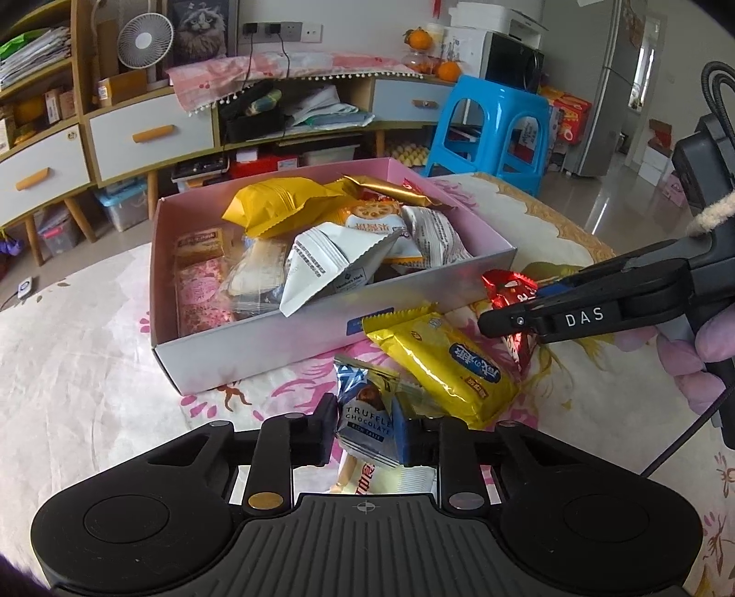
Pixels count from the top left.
sensor-to-yellow packet at pixel (446,363) distance (cm): 17.3
white packet position in the image: (391,478)
the pink box at pixel (257,340) distance from viewpoint (cm): 17.9
lens-to-blue plastic stool at pixel (487,129) distance (cm): 95.0
